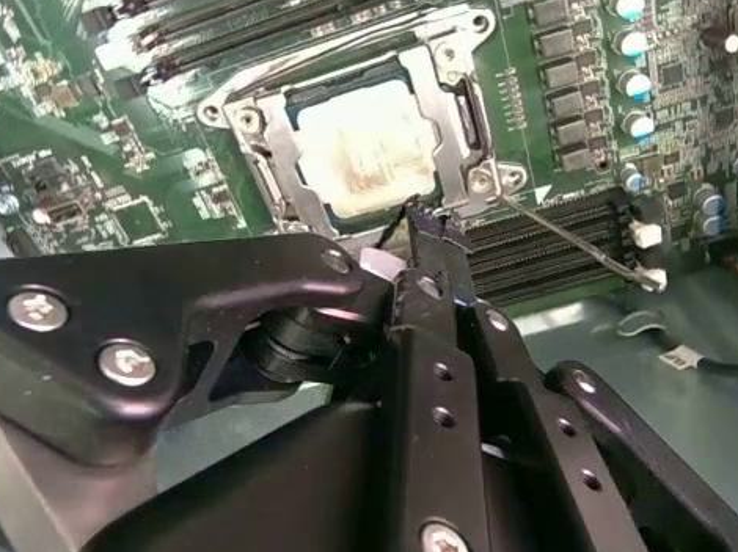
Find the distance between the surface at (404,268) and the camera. 126 millimetres
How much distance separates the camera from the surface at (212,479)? 67 millimetres
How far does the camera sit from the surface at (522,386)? 99 millimetres
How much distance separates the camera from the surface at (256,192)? 230 millimetres
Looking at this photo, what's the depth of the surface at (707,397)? 203 millimetres
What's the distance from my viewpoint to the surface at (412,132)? 210 millimetres
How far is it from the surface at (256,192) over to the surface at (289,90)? 42 millimetres
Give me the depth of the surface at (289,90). 206 millimetres
